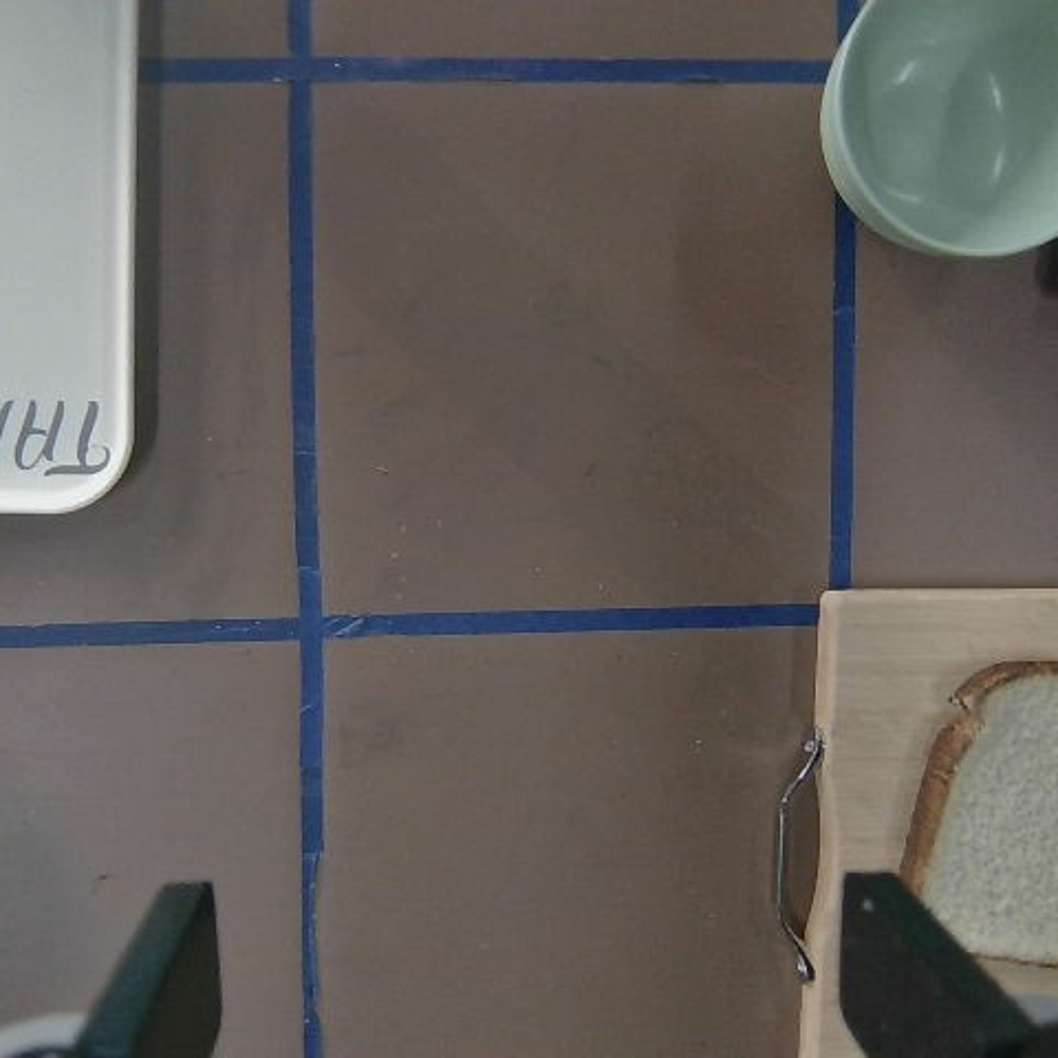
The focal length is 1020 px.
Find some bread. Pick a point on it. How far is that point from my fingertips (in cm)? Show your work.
Where the fingertips would meet: at (522, 905), depth: about 16.0 cm
Bread: at (1026, 843), depth: about 44.7 cm
Ahead = object depth - fingertip depth = 44.7 - 16.0 = 28.7 cm
Right of the fingertips: about 24.1 cm
Down from the fingertips: about 8.2 cm
Straight-line distance = sqrt(ahead^2 + right^2 + down^2) = sqrt(28.7^2 + 24.1^2 + 8.2^2) = 38.4 cm
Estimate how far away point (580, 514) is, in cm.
44.9
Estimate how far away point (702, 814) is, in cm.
46.3
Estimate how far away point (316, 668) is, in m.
0.448
